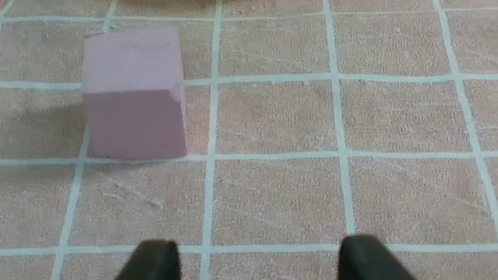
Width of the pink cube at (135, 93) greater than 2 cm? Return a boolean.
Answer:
true
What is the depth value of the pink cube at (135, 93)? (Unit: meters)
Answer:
0.261 m
